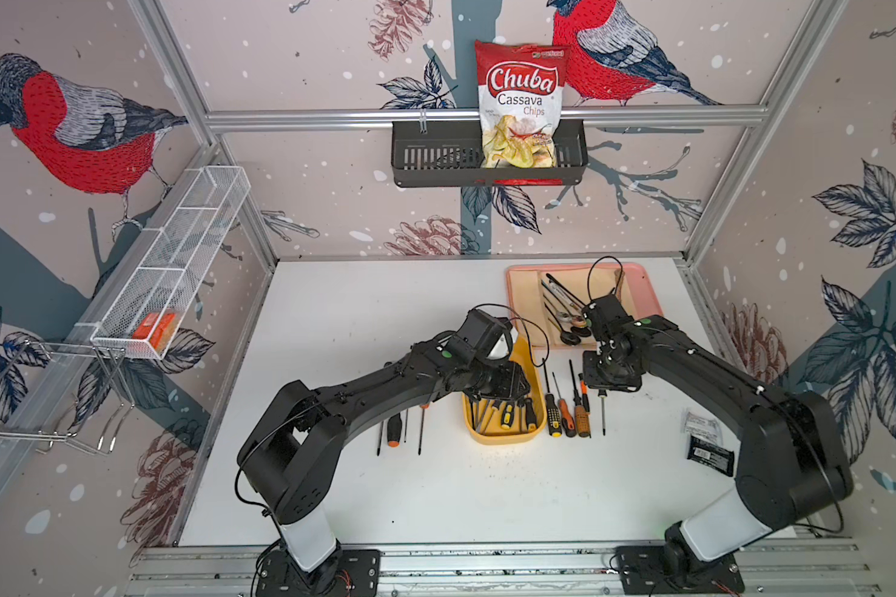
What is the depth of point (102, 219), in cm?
71.1
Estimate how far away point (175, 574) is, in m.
0.762
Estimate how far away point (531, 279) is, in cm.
117.2
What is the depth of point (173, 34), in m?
0.822
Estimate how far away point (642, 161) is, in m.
1.086
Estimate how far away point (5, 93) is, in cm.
56.6
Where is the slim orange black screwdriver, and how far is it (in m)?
(566, 418), 0.912 m
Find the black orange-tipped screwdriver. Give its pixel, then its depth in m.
(395, 426), 0.895 m
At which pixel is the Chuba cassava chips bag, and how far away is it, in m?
(521, 88), 0.830 m
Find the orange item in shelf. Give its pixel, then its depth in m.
(156, 328), 0.652 m
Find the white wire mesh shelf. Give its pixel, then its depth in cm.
(139, 318), 71.4 cm
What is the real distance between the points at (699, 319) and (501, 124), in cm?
69.8
